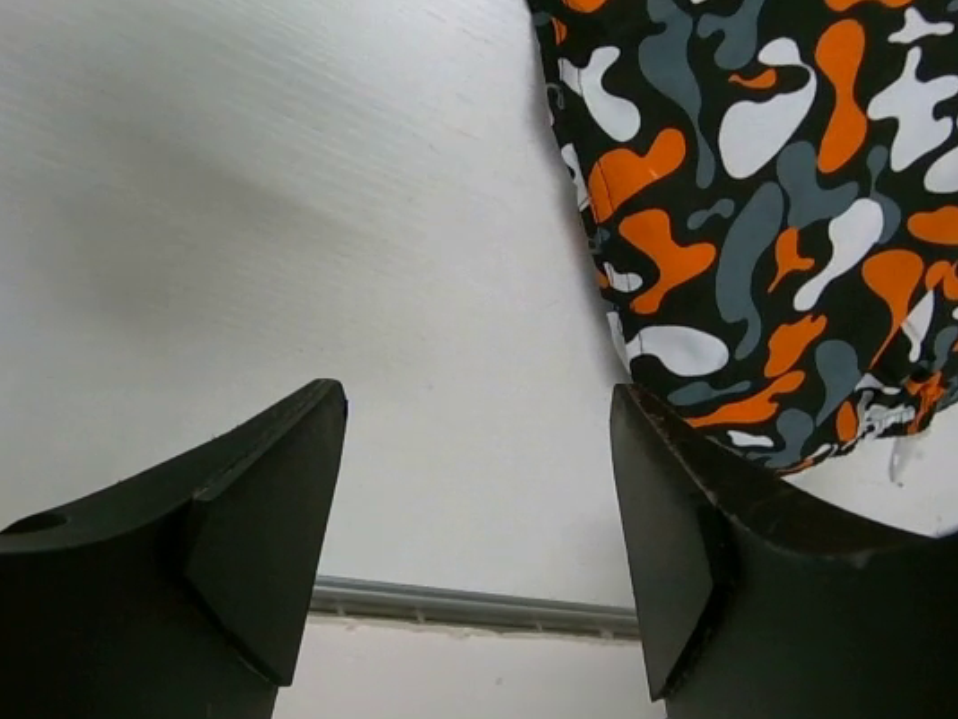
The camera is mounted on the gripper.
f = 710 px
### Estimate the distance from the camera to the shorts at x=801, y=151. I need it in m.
Estimated at 0.285 m.

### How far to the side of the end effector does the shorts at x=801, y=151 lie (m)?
Should be 0.127 m right.

